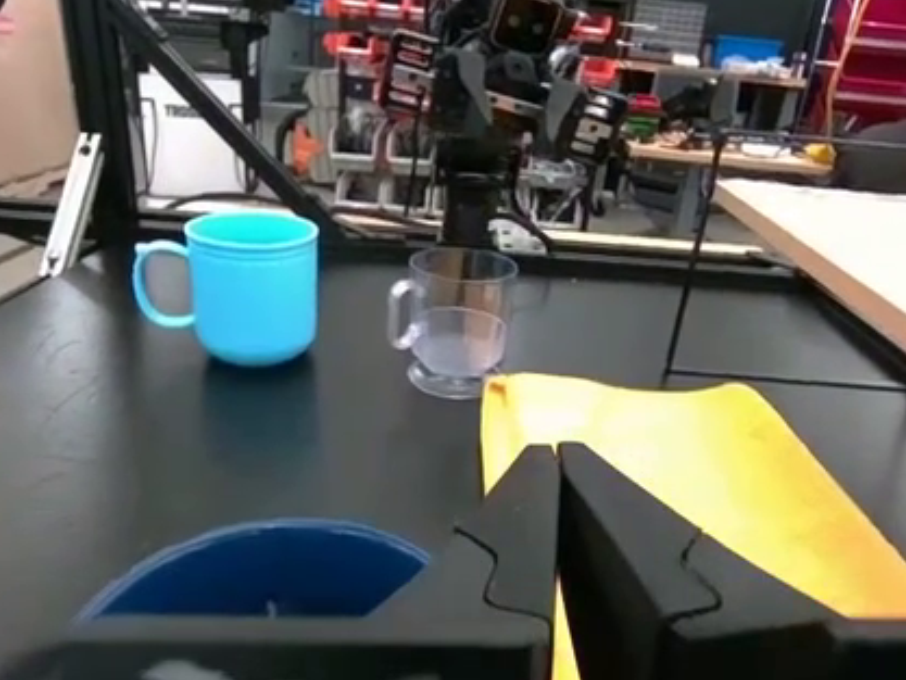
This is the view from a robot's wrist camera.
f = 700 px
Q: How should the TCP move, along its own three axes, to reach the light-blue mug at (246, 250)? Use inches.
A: left 6.5 in, down 1.7 in, forward 13.6 in
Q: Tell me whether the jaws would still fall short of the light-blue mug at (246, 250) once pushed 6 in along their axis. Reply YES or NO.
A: YES
